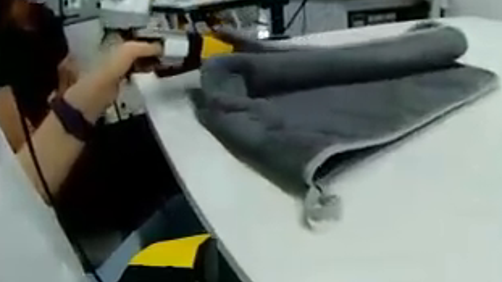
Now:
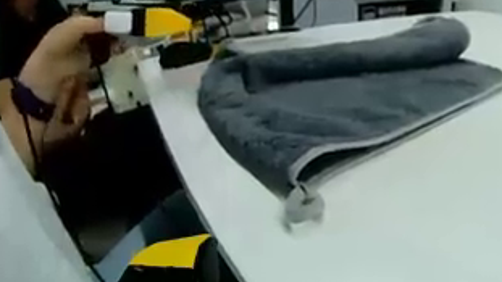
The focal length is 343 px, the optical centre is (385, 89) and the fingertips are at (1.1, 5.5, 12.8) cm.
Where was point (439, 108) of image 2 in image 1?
[438, 109]
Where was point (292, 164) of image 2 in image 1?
[306, 165]
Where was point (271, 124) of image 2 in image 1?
[278, 127]
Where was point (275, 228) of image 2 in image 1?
[293, 226]
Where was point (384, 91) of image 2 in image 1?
[386, 93]
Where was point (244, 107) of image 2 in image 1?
[249, 111]
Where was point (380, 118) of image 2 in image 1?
[384, 119]
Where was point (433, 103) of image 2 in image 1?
[432, 105]
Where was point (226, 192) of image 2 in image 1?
[237, 194]
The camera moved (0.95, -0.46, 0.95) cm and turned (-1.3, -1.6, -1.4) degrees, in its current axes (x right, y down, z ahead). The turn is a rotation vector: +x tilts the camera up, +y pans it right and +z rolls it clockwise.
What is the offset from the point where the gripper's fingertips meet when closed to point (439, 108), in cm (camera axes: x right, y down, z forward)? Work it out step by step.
In image 1: (438, 109)
Lens distortion: small
Without the rotation = (438, 109) rotated by (1.3, 1.6, 1.4) degrees = (447, 103)
Disparity in x = 447 - 439 = 8 px, too small to triangulate
Estimated depth ≈ 33.9 cm
Right of the camera ≈ 5.5 cm
Down from the camera ≈ 1.9 cm
Offset = (right, down, depth) - fingertips = (5.5, 1.9, 33.9) - (1.1, 5.5, 12.8) = (4.4, -3.6, 21.1) cm
Would the fingertips close on that exact spot? no
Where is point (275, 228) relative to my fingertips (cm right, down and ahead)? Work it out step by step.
In image 1: (293, 226)
Lens distortion: too large to triangulate
Estimated depth ≈ 18.7 cm
Right of the camera ≈ -6.6 cm
Down from the camera ≈ 8.4 cm
Offset = (right, down, depth) - fingertips = (-6.6, 8.4, 18.7) - (1.1, 5.5, 12.8) = (-7.7, 2.9, 5.9) cm
Would the fingertips close on that exact spot? no
